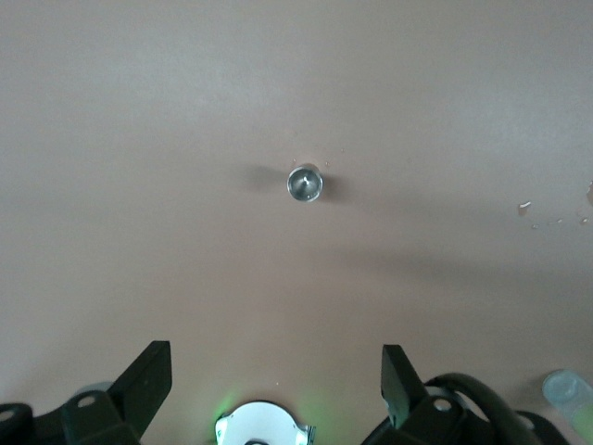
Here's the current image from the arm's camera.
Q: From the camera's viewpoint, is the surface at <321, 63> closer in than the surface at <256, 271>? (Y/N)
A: Y.
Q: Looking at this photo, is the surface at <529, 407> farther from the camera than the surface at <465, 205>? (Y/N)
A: Y.
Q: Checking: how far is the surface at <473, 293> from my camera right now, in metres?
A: 0.645 m.
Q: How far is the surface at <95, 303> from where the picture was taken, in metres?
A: 0.683 m.
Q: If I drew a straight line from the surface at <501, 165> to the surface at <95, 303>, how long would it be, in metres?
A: 0.770 m.
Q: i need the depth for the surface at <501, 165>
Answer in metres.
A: 0.587 m.
